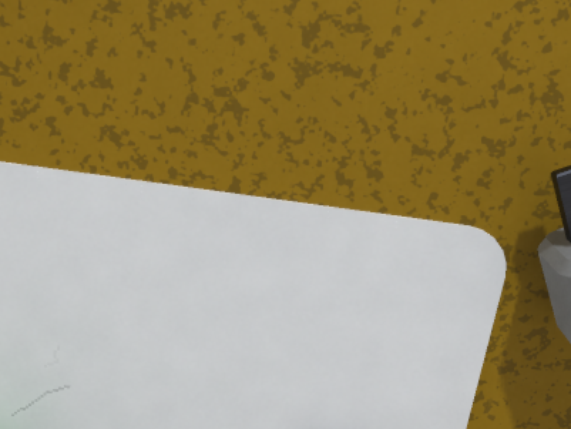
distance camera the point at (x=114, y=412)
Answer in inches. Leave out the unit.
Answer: 7.5
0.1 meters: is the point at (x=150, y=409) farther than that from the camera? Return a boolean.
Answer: true
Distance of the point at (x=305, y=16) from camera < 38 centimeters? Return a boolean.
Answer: true
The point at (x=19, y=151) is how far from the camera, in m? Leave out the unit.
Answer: 0.171
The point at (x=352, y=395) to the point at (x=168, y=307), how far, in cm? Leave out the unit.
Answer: 5.4
